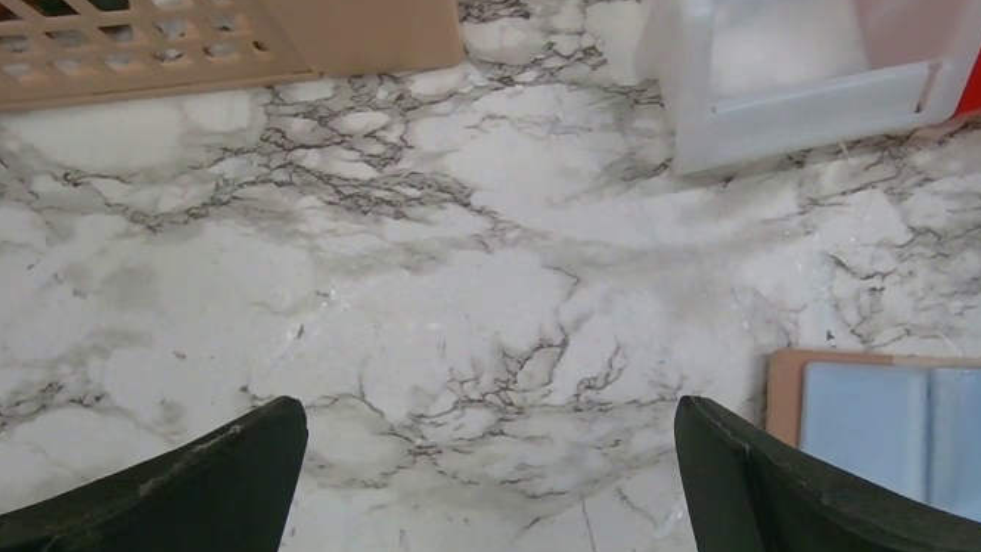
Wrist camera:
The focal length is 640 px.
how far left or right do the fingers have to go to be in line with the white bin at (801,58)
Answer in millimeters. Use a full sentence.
The horizontal offset in the image from the tool tip to the white bin is 139 mm to the right.

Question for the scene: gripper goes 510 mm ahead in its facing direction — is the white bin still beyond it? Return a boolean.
False

